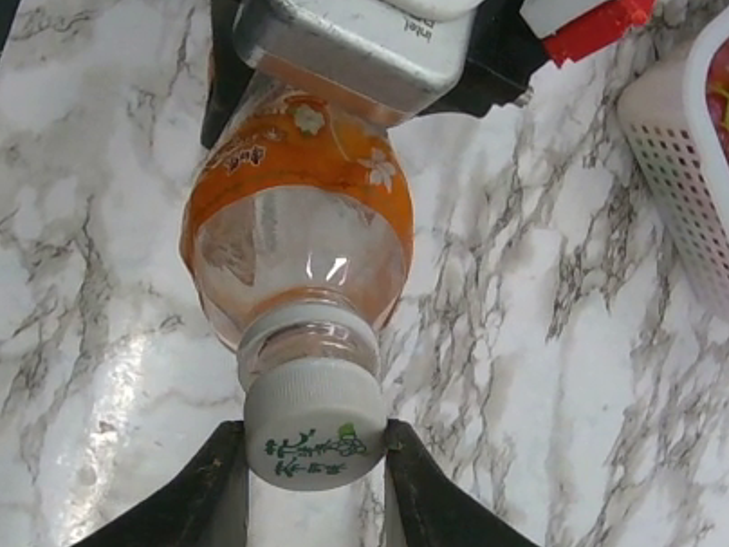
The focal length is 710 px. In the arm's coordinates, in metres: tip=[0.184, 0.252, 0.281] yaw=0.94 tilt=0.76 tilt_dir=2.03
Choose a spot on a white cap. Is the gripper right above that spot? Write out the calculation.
White cap: at (316, 412)
Spot straight below the gripper: (318, 438)
Error right in the image ≈ -0.005 m
Error up in the image ≈ 0.010 m
Image right, in the arm's axes = (cos(yaw), sin(yaw)) = (cos(0.94), sin(0.94)) = (0.590, 0.808)
Image up, in the arm's axes = (-sin(yaw), cos(yaw)) = (-0.808, 0.590)
Move = error right · image right + error up · image up = -0.005 · (0.590, 0.808) + 0.010 · (-0.808, 0.590) = (-0.011, 0.002) m
Goal = tip + move = (0.184, 0.252) + (-0.011, 0.002) = (0.173, 0.254) m
Length of the move = √((-0.011)² + 0.002²) = 0.011 m
Lined up (within 0.02 m)? 0.011 < 0.02, so yes
